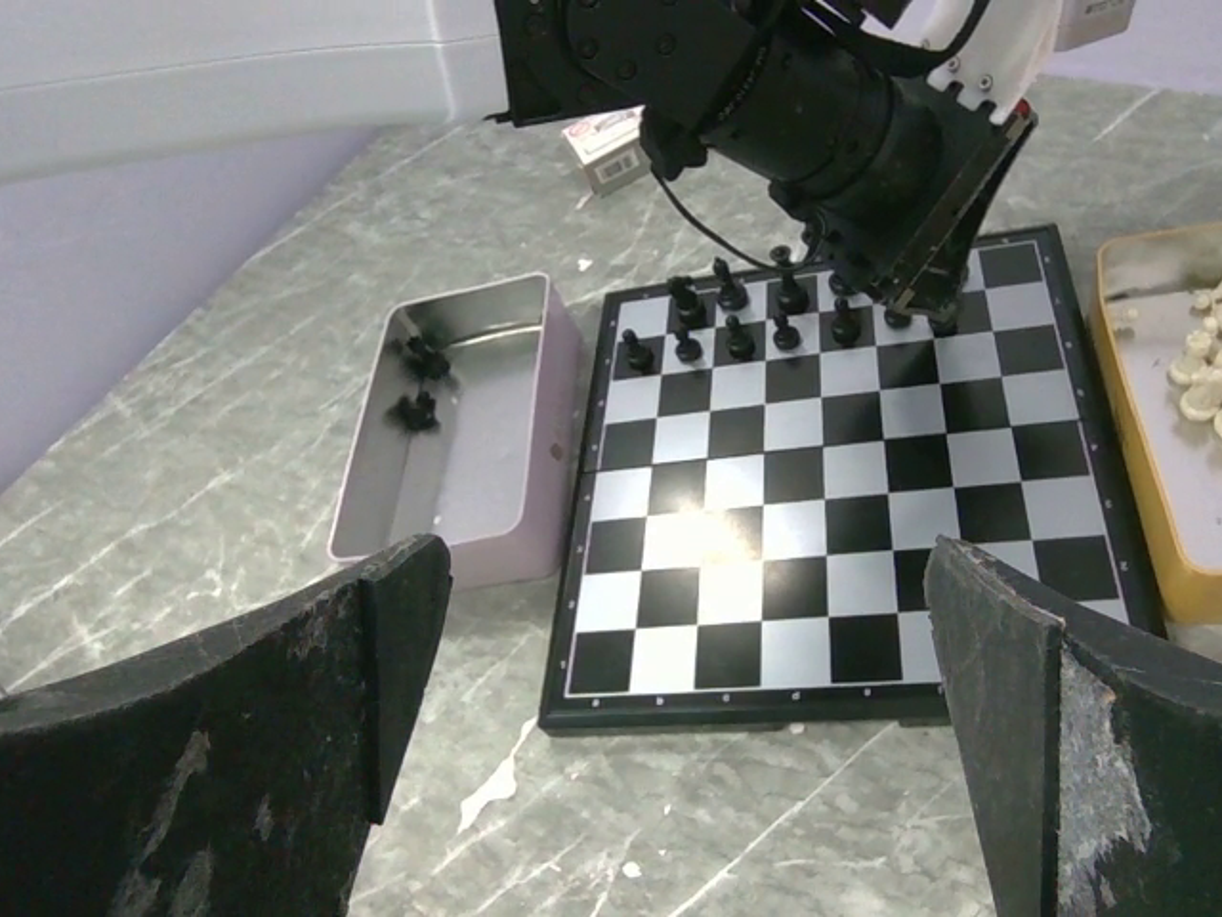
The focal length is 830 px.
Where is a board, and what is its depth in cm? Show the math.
Position in the image: (783, 469)
Endpoints: (569, 537), (1118, 454)
Apparent span = sqrt((1118 - 569)^2 + (537 - 454)^2) = 555 px
Physical span ≈ 28.0 cm
Depth = focal length * physical span / apparent span = 830 * 28.0 / 555 = 41.9 cm
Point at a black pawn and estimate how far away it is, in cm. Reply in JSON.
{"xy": [638, 354], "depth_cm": 50.1}
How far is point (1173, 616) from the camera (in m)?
0.356
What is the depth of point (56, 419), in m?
0.655
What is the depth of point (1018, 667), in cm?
10.3
